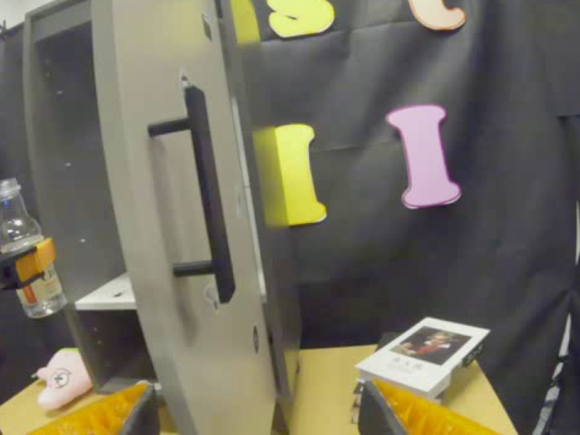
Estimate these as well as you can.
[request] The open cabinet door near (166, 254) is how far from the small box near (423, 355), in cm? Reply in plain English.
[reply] The estimated distance from the open cabinet door near (166, 254) to the small box near (423, 355) is 55.1 centimeters.
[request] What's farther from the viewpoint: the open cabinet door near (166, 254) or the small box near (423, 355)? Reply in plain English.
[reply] In this photo, of the open cabinet door near (166, 254) and the small box near (423, 355), the more distant one is the small box.
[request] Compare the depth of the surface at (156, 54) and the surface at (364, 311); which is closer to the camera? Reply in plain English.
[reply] Measured from the camera, the closer of the surface at (156, 54) and the surface at (364, 311) is the surface at (156, 54).
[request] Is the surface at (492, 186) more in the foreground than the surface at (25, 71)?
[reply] no
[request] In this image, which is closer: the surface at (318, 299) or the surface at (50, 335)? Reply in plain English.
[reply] Of the surface at (318, 299) and the surface at (50, 335), nearest the camera position is the surface at (318, 299).
